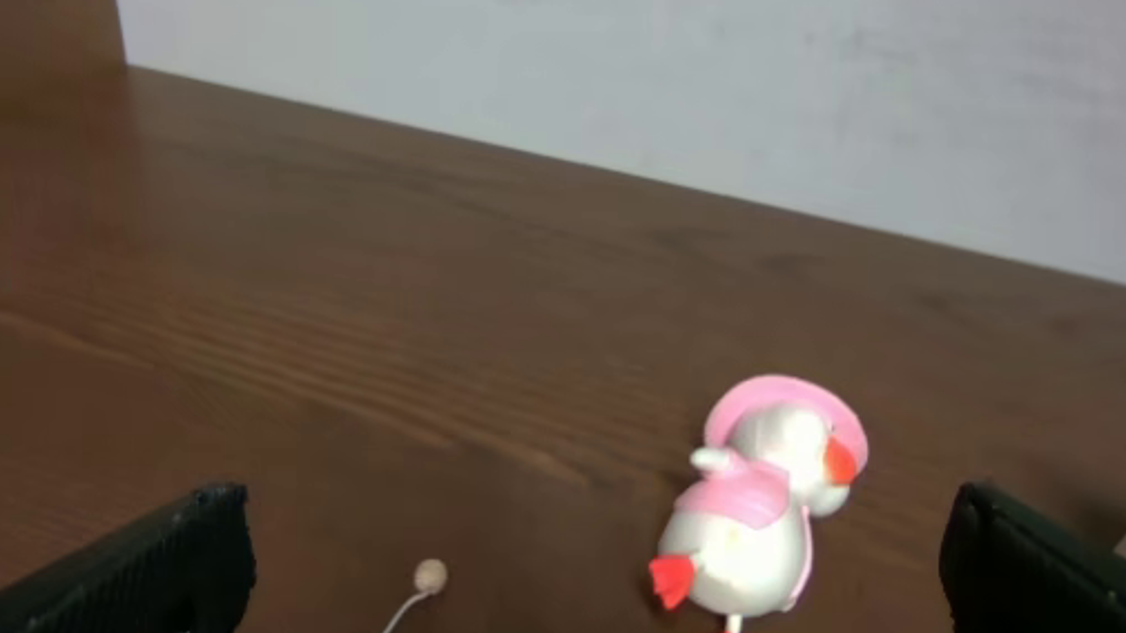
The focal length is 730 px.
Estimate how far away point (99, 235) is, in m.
0.431
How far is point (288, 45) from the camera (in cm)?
63.3
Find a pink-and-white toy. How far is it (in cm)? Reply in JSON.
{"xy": [783, 455], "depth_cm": 29.0}
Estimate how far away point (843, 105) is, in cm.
56.4
